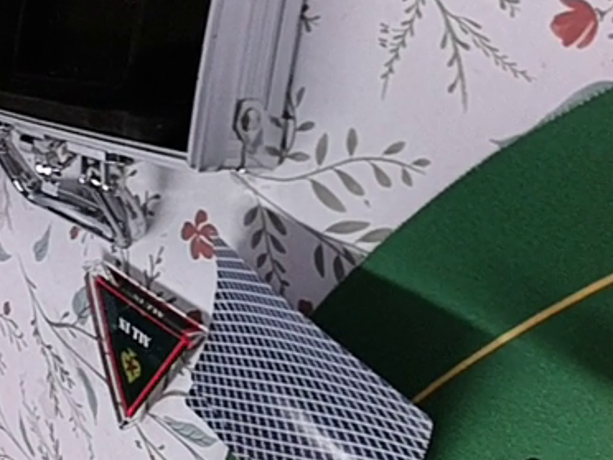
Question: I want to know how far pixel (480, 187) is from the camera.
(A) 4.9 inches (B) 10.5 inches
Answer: (A) 4.9 inches

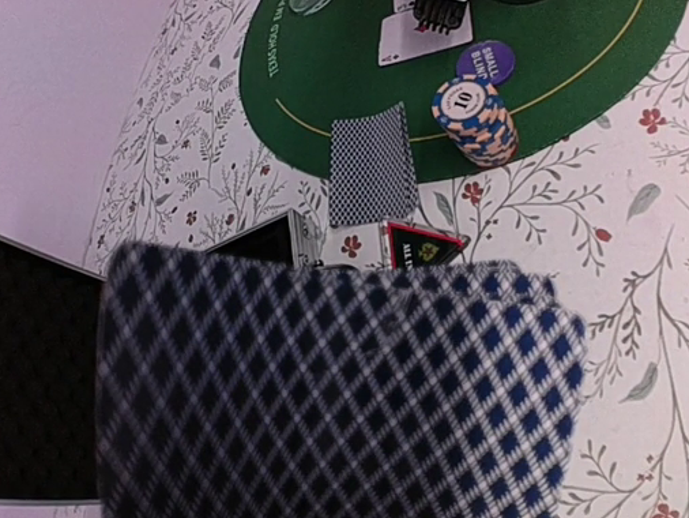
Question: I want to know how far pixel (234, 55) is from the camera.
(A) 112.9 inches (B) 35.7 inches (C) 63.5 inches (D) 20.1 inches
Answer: (D) 20.1 inches

